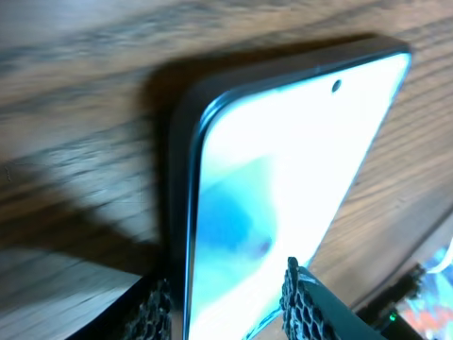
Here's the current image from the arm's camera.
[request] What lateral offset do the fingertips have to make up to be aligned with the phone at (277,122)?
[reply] right 0.4 in
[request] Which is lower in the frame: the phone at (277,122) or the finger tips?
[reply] the finger tips
